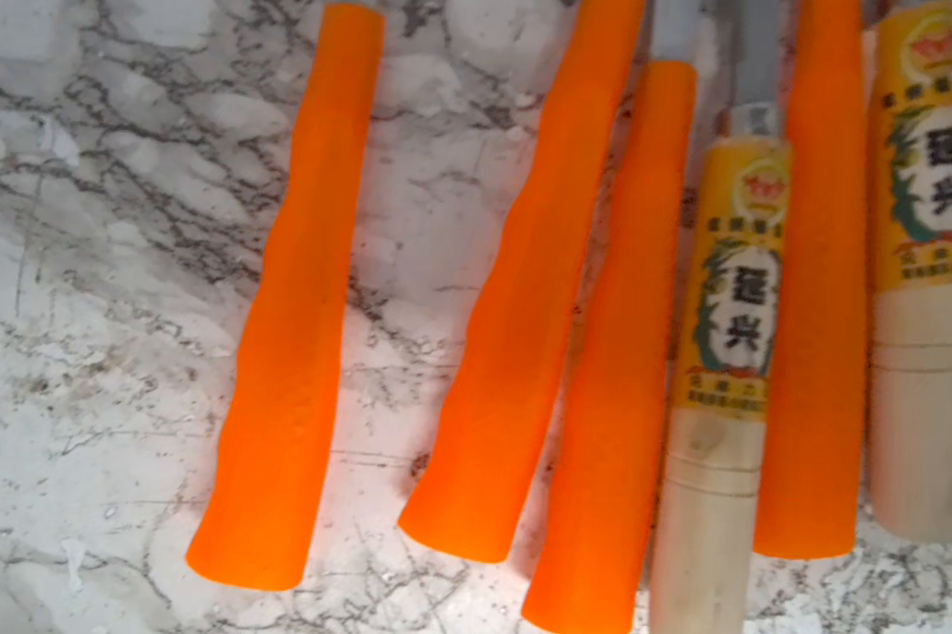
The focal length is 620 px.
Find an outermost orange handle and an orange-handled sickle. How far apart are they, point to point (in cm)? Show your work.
Outermost orange handle: at (251, 543), depth ≈ 16.3 cm
Orange-handled sickle: at (614, 409), depth ≈ 16.4 cm
Gap across the image ≈ 10.1 cm
Depth gap = 16.4 - 16.3 = 0.1 cm
Straight-line distance = √(gap across the image² + depth gap²) = √(10.1² + 0.1²) = 10.1 cm
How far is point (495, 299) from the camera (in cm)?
16.4
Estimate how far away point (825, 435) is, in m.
0.164
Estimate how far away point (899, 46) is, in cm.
15.3
